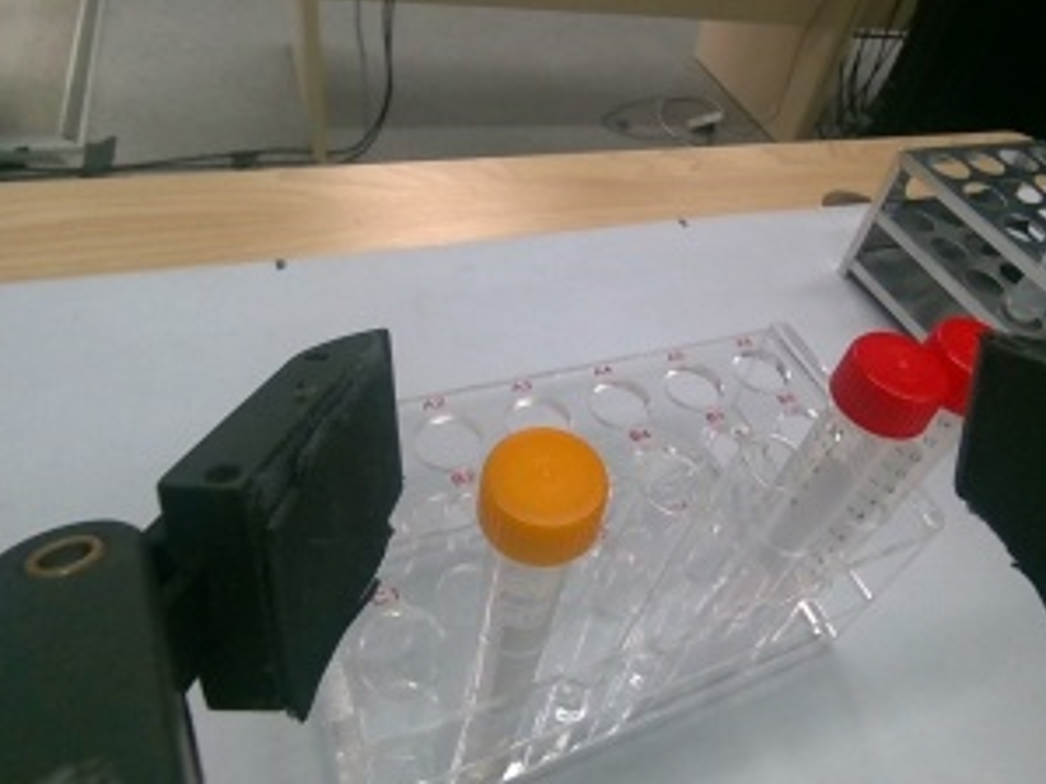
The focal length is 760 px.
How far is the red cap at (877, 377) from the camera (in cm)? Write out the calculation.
True size ≈ 2.0 cm
Edges: (844, 355), (932, 413)
Apparent size = sqrt((932 - 844)^2 + (413 - 355)^2) = 105 px
Distance from the camera = focal length * true size / apparent size = 760 * 2.0 / 105 = 14.5 cm
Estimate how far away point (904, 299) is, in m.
0.363
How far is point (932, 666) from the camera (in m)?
0.248
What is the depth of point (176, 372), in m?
0.271
